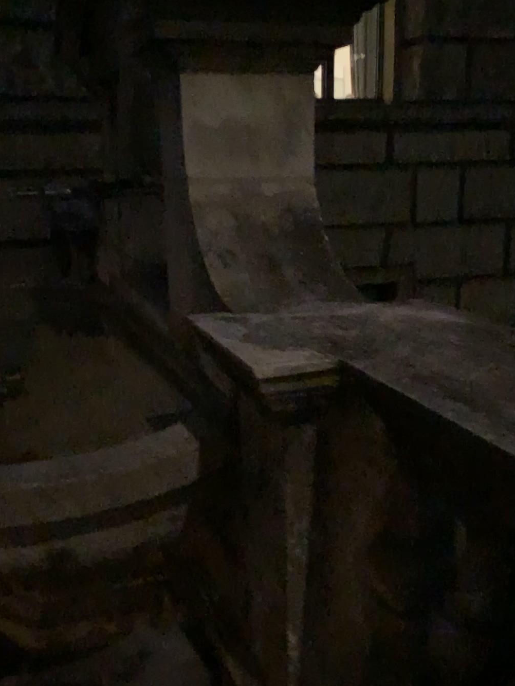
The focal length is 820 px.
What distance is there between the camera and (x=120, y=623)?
252 centimetres

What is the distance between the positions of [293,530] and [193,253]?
40.3 inches

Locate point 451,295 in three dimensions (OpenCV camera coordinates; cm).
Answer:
(50, -12, 214)

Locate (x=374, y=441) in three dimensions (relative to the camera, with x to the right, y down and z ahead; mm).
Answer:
(246, 208, 1721)

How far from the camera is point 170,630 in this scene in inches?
98.7

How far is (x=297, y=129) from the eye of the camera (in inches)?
96.7

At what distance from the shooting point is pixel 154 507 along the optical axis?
6.10ft

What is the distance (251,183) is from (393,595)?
48.9 inches

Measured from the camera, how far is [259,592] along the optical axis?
189cm

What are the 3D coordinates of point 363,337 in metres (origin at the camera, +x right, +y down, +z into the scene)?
(0.22, -0.01, 1.71)

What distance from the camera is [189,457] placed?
1.87m

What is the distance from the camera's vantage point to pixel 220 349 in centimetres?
179

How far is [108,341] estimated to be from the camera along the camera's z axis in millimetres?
4036

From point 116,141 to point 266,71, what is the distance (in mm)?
1325

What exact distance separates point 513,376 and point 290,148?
1269mm

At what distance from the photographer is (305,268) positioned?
7.59 feet
